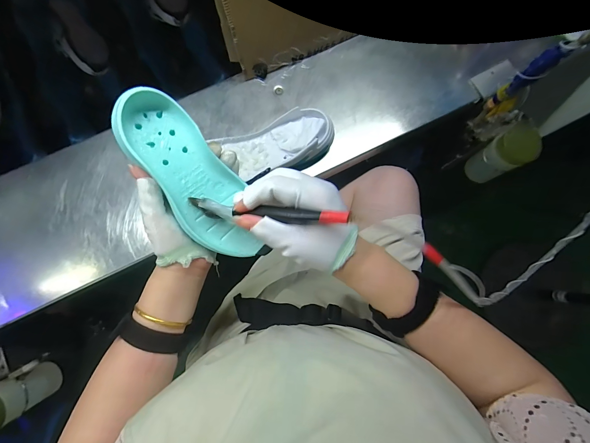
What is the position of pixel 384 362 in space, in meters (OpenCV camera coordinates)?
(0.067, 0.105, 0.211)

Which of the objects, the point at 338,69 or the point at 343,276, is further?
the point at 338,69

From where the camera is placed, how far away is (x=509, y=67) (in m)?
0.525

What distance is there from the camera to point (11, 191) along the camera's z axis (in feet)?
1.548

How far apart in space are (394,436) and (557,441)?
0.383 ft

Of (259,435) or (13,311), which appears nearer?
(259,435)

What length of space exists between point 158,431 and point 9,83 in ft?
2.404

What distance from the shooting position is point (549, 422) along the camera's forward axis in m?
0.191

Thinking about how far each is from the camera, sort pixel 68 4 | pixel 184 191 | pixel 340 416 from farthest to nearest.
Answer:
pixel 68 4
pixel 184 191
pixel 340 416

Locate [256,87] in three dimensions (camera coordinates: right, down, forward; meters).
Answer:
(-0.071, -0.244, 0.511)

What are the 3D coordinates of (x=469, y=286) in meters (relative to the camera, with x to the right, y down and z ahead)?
(0.150, 0.056, 0.243)

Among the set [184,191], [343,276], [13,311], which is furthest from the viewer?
[13,311]

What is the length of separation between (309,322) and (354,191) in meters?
0.304

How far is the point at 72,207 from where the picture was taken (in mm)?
467

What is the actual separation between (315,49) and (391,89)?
0.156 meters

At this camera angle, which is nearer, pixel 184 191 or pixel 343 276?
pixel 343 276

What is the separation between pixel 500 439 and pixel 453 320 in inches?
3.27

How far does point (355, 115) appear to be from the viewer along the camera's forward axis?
1.638 ft

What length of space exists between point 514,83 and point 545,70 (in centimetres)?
4.6

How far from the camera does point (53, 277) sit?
0.454m

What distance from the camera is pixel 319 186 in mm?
245

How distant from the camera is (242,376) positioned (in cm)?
21.9

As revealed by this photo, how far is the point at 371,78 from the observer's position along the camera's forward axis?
0.521m
